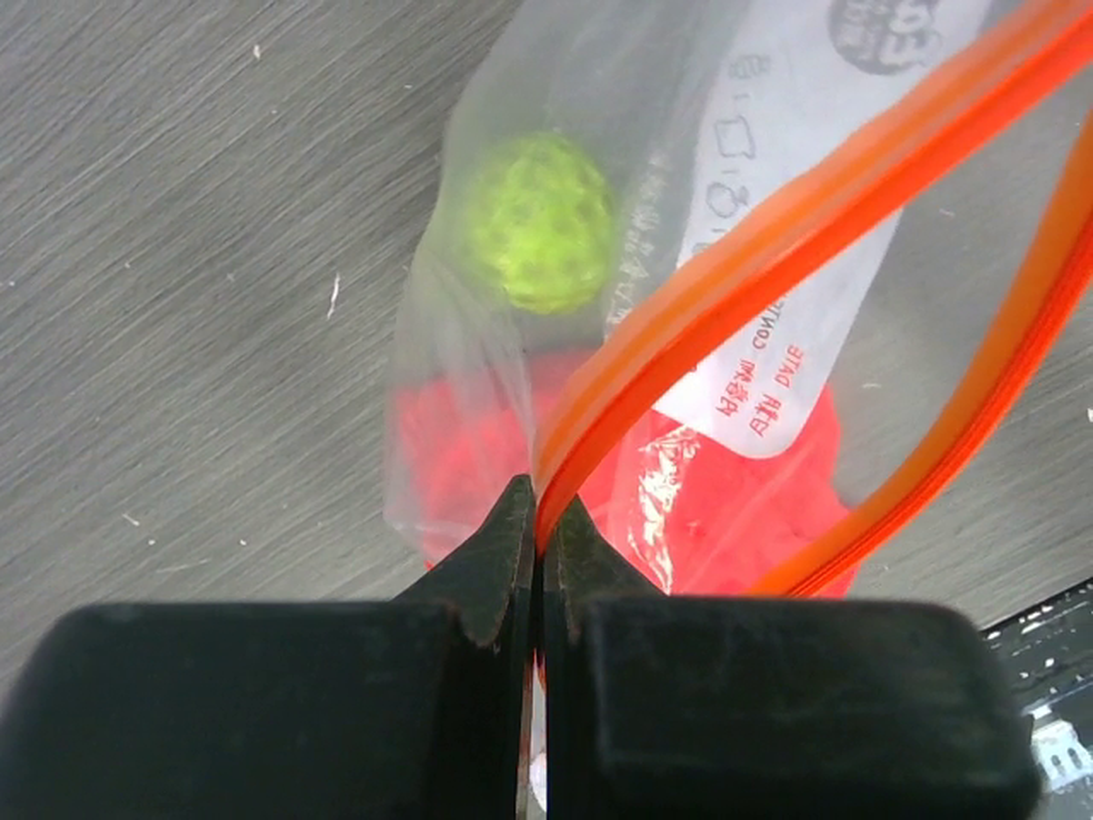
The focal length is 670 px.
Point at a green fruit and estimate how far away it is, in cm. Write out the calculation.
Pixel: (540, 212)
Edges: (537, 134), (537, 313)
Size in pixels = 313 - 134 = 179 px
Physical size: about 8.8 cm
Depth = focal length * physical size / size in pixels = 670 * 8.8 / 179 = 32.9 cm
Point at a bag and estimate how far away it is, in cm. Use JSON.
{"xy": [711, 212], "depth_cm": 33.1}
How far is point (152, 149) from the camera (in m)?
0.340
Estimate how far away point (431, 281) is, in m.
0.352
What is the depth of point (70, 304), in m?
0.362
